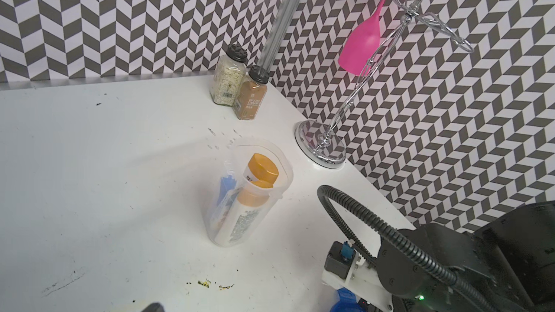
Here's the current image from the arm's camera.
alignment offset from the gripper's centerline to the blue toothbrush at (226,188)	Left by 6.0 centimeters, then down by 6.9 centimeters.
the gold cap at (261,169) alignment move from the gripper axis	Left by 1.8 centimeters, then down by 5.2 centimeters.
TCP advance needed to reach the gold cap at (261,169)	21.1 centimeters.
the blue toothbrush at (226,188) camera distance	30.2 centimeters.
